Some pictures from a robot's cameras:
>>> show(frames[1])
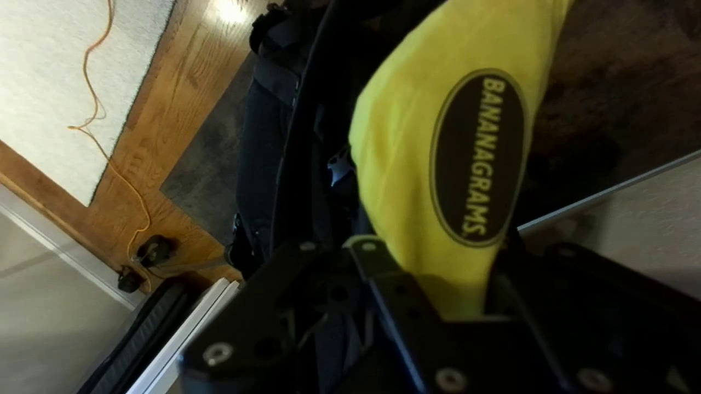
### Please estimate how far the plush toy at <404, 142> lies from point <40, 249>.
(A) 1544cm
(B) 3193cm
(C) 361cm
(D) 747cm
(C)

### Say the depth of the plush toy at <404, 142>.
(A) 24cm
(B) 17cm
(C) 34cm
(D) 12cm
(D)

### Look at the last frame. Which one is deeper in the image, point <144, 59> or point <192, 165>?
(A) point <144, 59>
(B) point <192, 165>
(A)

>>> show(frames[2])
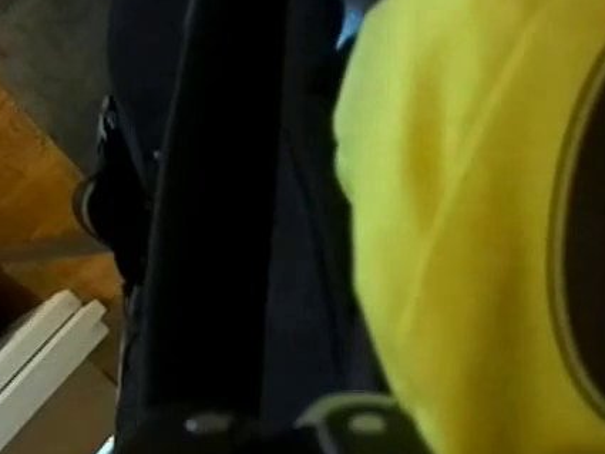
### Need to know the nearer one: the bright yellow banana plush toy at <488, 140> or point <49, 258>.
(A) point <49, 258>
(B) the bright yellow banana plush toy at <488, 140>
(B)

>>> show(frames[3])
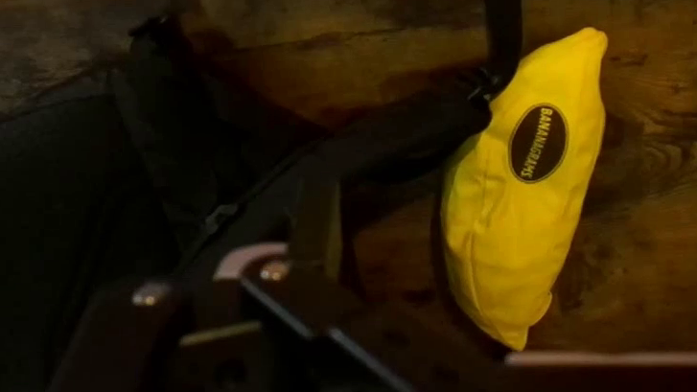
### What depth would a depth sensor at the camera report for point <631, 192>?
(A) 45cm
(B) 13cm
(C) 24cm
(A)

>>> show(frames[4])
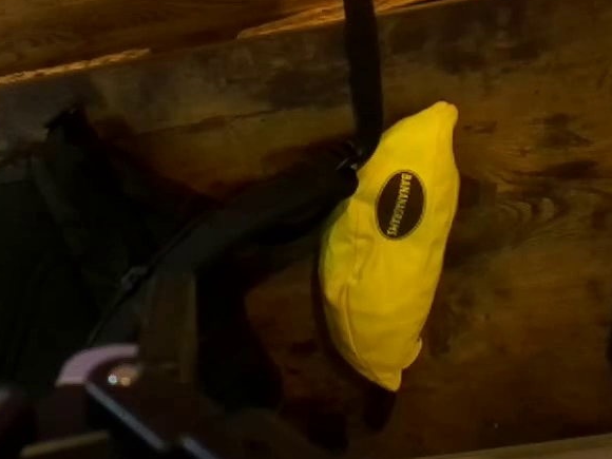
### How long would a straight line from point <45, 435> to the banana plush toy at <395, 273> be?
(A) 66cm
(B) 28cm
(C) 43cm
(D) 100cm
(C)

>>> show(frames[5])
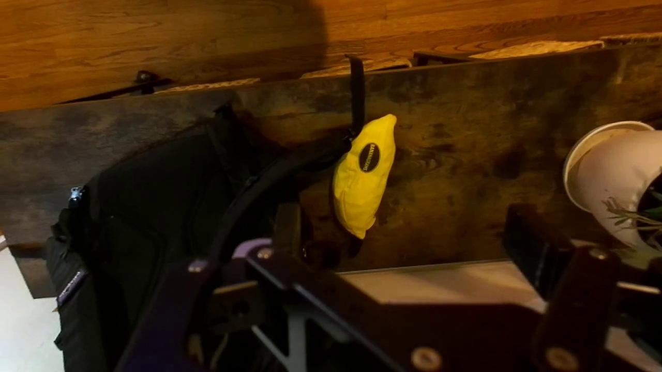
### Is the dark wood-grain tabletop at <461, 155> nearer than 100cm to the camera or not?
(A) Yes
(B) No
(A)

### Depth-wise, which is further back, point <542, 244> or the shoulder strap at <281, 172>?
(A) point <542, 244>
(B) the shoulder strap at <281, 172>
(B)

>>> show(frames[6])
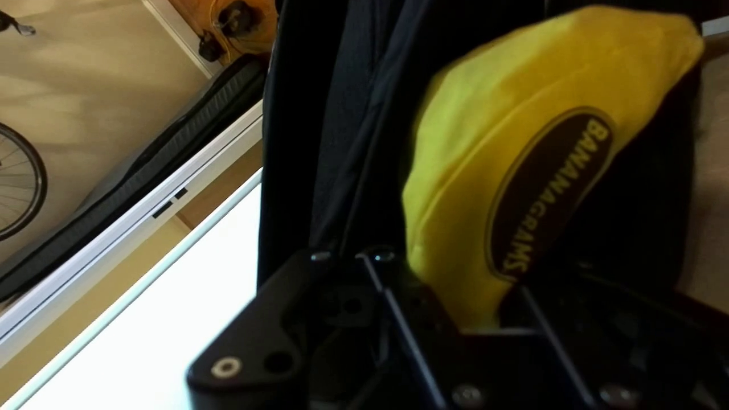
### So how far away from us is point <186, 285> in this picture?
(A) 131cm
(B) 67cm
(B)

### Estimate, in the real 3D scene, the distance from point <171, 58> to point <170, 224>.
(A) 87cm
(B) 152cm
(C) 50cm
(B)

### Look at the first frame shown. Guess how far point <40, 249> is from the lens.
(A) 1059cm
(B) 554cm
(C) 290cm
(C)

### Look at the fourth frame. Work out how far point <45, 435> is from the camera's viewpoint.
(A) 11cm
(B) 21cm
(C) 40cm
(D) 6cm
(A)

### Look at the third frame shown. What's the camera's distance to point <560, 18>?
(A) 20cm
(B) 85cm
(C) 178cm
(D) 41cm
(D)

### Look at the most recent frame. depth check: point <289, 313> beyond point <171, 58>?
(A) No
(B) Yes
(A)

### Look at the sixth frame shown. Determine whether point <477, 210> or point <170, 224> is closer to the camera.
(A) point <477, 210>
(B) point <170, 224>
(A)

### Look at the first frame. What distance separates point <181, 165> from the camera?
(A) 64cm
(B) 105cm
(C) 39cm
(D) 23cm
(A)

